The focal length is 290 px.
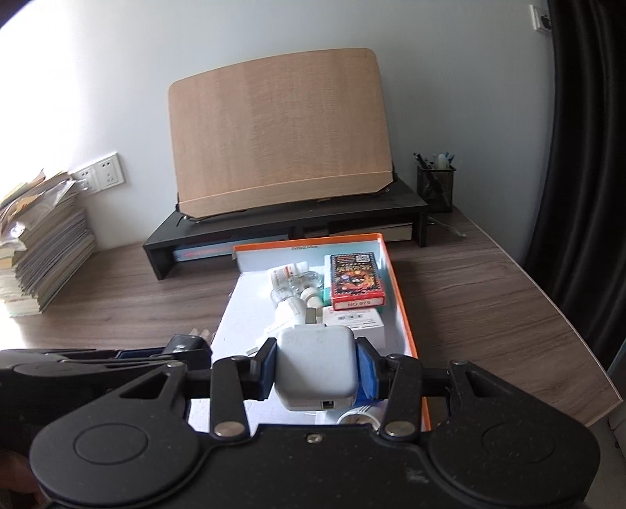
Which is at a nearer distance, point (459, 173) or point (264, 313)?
point (264, 313)

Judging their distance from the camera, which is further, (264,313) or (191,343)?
(264,313)

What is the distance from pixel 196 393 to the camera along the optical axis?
0.085 metres

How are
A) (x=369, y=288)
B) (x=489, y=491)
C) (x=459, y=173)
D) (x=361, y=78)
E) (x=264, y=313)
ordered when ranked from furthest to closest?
(x=459, y=173)
(x=361, y=78)
(x=264, y=313)
(x=369, y=288)
(x=489, y=491)

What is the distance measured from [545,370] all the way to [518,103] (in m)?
0.642

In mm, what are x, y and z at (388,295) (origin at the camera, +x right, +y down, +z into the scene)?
(89, 26, 343)

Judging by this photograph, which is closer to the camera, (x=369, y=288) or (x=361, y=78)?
(x=369, y=288)

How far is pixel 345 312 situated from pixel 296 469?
10.35 inches

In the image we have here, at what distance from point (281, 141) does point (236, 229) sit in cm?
16.7

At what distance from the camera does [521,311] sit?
1.006ft

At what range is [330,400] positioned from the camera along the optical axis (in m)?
0.116

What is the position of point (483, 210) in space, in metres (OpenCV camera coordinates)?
(0.438, -0.164, 0.655)

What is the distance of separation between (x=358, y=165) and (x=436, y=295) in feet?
0.824

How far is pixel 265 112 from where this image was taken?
43.6cm

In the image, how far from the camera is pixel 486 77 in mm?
471

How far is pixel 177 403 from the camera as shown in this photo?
71 millimetres

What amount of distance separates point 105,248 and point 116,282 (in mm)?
268

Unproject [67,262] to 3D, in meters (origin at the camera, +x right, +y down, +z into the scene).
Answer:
(-0.625, -0.030, 0.543)

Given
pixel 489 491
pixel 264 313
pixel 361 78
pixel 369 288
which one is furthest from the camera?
pixel 361 78

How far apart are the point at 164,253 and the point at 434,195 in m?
0.545

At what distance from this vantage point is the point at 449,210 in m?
0.565

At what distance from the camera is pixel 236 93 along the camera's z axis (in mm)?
424

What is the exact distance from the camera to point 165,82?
47.4 cm
